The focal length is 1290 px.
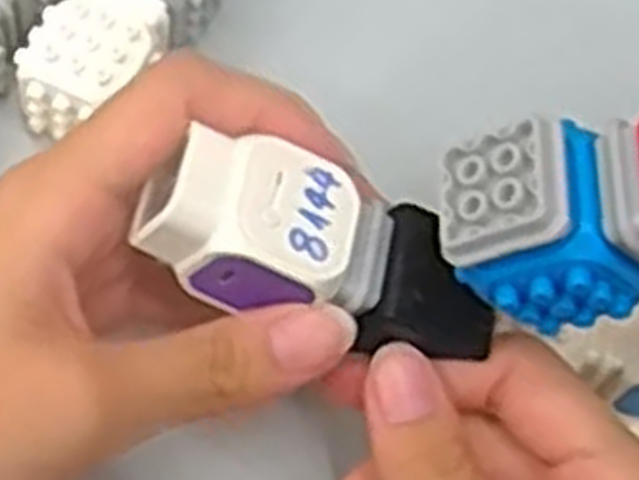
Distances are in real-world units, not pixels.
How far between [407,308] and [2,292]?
8.7 centimetres

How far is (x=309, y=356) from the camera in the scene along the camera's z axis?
0.28 meters

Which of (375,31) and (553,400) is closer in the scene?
(553,400)

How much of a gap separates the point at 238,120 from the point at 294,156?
15 millimetres

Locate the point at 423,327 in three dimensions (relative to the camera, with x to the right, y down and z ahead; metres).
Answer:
(0.022, 0.019, 0.286)

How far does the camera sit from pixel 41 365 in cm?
26.6

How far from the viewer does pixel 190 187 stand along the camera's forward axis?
0.27 metres

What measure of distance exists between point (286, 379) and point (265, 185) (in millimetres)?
42

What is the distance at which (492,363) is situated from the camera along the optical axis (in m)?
0.29

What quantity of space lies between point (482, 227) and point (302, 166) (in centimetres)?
4.5

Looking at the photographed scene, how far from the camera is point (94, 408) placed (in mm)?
266

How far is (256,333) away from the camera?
0.921ft

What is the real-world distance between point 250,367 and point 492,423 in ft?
0.20

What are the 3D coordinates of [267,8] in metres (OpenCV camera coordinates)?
(-0.016, -0.071, 0.397)

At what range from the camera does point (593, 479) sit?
27.5 cm

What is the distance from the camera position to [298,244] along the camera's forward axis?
0.28 m

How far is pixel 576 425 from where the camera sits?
282mm

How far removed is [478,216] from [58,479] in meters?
0.10

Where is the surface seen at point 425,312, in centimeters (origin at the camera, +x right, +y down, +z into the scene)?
(2.3, 1.5, 28.5)
